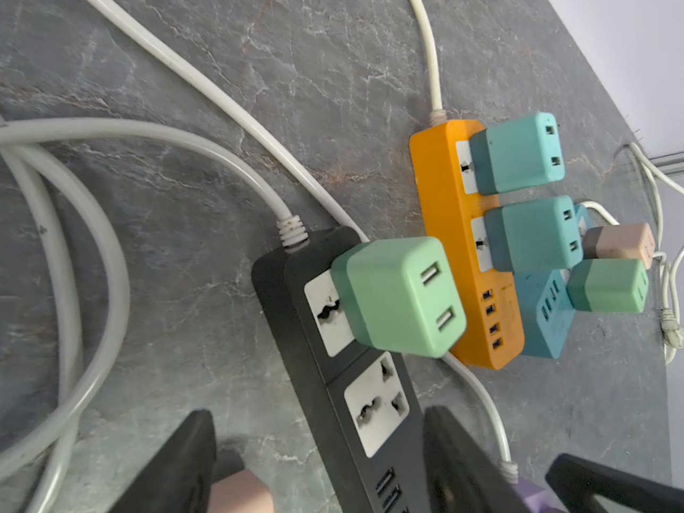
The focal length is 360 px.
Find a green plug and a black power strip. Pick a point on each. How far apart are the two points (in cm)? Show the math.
Green plug: pixel (393, 278), depth ≈ 13.6 cm
Black power strip: pixel (378, 482), depth ≈ 16.9 cm
Offset in the image plane ≈ 9.4 cm
Depth offset = 16.9 - 13.6 = 3.3 cm
Total distance = √(offset in the image plane² + depth offset²) = √(9.4² + 3.3²) = 10.0 cm
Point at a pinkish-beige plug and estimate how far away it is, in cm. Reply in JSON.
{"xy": [616, 241], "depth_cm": 32.0}
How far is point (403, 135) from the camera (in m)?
0.257
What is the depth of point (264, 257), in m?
0.176
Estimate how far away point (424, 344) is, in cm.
13.5
